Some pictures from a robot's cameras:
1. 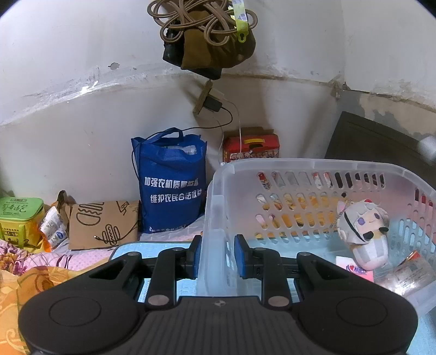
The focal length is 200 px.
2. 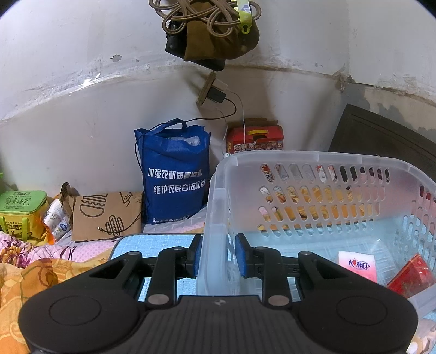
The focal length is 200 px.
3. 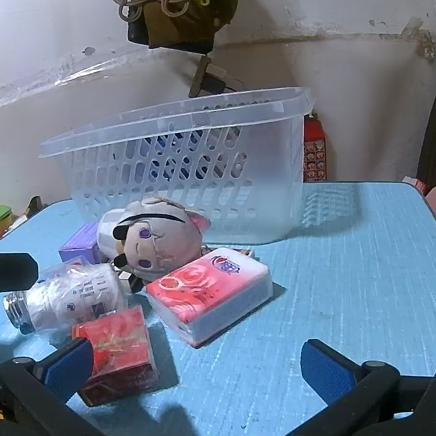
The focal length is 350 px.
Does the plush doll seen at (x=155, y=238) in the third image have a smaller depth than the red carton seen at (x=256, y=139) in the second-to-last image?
Yes
